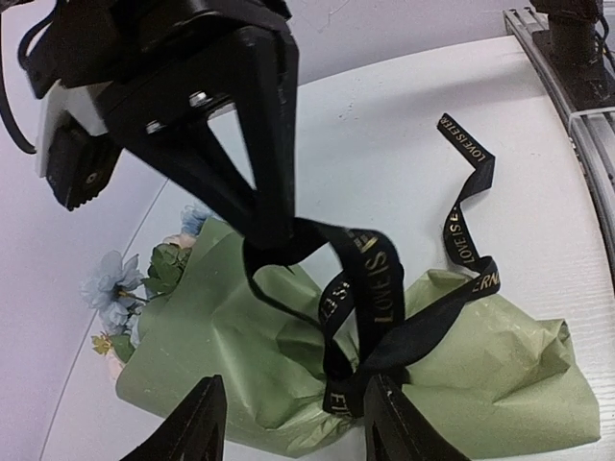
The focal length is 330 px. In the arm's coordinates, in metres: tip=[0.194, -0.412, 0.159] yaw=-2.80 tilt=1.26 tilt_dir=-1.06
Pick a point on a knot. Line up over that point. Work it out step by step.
Knot: at (358, 374)
Spot straight below the gripper: (401, 433)
Offset right in the image ≈ -0.002 m
Offset up in the image ≈ 0.025 m
Image right, in the arm's axes = (cos(yaw), sin(yaw)) = (cos(-2.80), sin(-2.80)) = (-0.942, -0.335)
Image up, in the arm's axes = (-sin(yaw), cos(yaw)) = (0.335, -0.942)
Move = offset right × image right + offset up × image up = -0.002 × (-0.942, -0.335) + 0.025 × (0.335, -0.942) = (0.010, -0.023) m
New position = tip + move = (0.194, -0.412) + (0.010, -0.023) = (0.204, -0.435) m
Length of the move = √(0.010² + (-0.023)²) = 0.025 m
Lined up before moving (within 0.02 m)? 0.025 ≥ 0.02, so no
